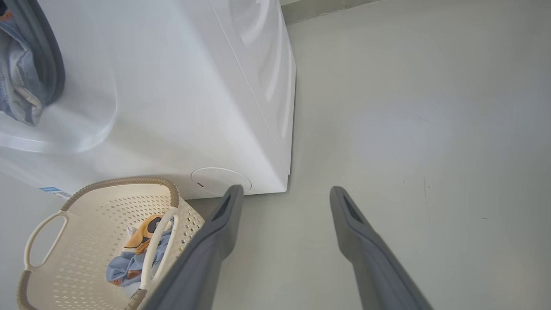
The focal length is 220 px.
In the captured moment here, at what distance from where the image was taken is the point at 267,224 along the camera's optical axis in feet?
1.343

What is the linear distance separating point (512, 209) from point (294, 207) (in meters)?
0.328

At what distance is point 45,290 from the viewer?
0.355 m

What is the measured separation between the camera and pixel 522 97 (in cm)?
38.0

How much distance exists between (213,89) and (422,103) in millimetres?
430

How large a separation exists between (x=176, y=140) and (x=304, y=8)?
736mm

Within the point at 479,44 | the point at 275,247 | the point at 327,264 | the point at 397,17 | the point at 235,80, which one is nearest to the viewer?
the point at 235,80

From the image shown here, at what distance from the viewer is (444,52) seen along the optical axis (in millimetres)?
504

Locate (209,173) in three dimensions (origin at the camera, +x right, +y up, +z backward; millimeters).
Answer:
(-111, -31, -370)

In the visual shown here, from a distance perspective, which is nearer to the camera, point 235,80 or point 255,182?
point 235,80

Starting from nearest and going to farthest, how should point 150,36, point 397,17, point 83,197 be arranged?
point 150,36 < point 83,197 < point 397,17

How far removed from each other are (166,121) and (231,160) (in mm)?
106

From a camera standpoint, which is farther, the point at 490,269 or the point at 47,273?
the point at 47,273

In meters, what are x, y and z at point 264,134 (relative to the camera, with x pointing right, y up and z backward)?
(-0.015, 0.030, -0.324)

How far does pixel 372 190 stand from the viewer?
1.243ft

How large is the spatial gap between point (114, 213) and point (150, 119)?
1.069 feet

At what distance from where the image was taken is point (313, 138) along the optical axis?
1.601ft

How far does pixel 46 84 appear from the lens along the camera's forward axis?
10.12 inches

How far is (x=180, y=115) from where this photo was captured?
0.263 meters

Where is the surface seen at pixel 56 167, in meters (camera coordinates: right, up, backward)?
(-0.405, -0.023, -0.397)

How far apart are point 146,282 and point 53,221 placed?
29.4 cm

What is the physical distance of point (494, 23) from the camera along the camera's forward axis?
50.8 centimetres

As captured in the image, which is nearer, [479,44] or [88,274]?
[88,274]
